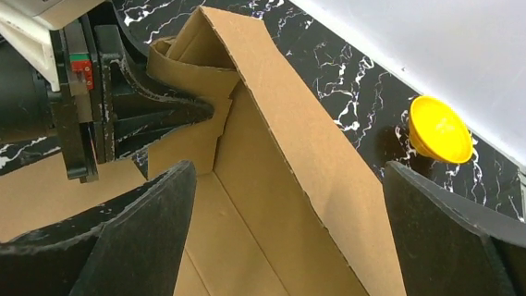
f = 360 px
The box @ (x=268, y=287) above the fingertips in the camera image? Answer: No.
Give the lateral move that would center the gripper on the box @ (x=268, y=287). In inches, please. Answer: For the fingers to line up with the box @ (x=268, y=287), the hand should shift 0.8 in left.
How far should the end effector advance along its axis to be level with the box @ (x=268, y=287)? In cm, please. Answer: The fingertips would come level with the box @ (x=268, y=287) after a forward move of 2.1 cm.
